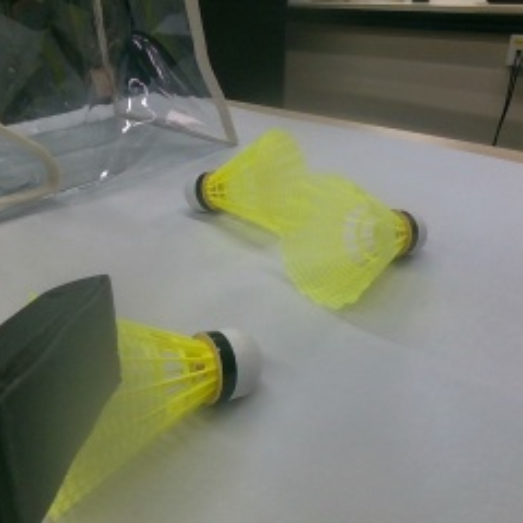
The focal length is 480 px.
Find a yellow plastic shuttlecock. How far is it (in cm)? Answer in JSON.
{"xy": [245, 190], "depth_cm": 30.2}
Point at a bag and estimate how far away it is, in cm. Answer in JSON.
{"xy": [55, 92], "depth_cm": 35.5}
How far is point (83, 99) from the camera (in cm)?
37.0
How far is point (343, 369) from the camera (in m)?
0.20
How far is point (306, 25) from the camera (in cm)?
163.1
